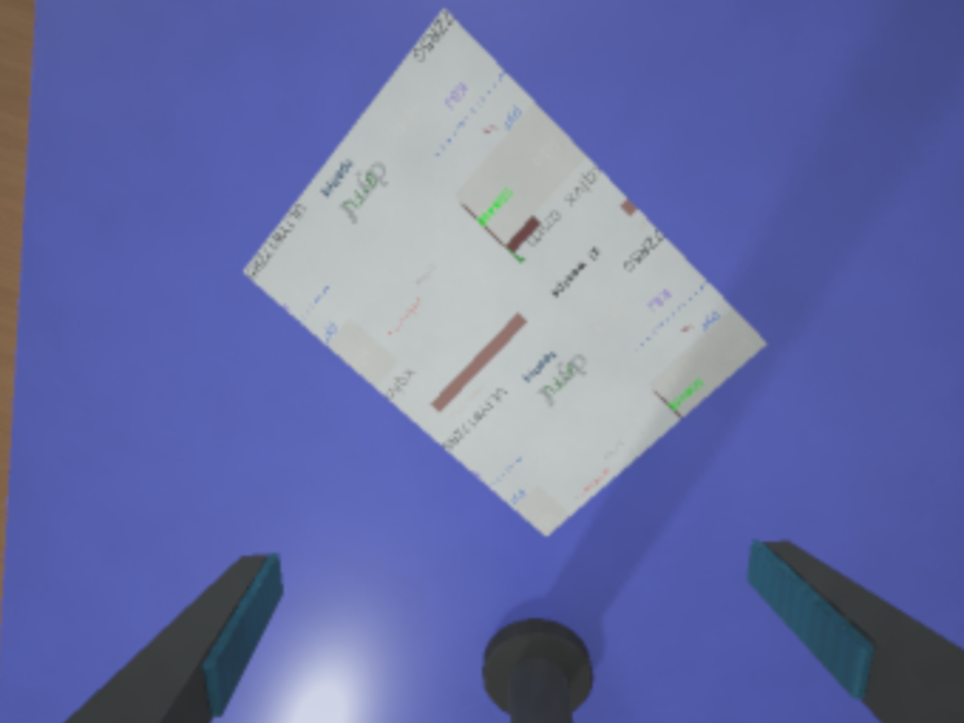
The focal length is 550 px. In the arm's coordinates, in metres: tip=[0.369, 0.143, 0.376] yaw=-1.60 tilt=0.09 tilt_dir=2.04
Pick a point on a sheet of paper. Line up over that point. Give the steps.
Sheet of paper: at (500, 284)
Where the gripper would land: (501, 316)
Gap right in the image ≈ -0.001 m
Gap up in the image ≈ 0.021 m
Image right, in the arm's axes = (cos(yaw), sin(yaw)) = (cos(-1.60), sin(-1.60)) = (-0.029, -1.000)
Image up, in the arm's axes = (-sin(yaw), cos(yaw)) = (1.000, -0.029)
Move = gap right * image right + gap up * image up = -0.001 * (-0.029, -1.000) + 0.021 * (1.000, -0.029) = (0.021, 0.000) m
Goal = tip + move = (0.369, 0.143) + (0.021, 0.000) = (0.390, 0.143) m
Length of the move = sqrt(0.021^2 + 0.000^2) = 0.021 m
Lined up before the move (within 0.02 m)? 0.021 >= 0.02, so no
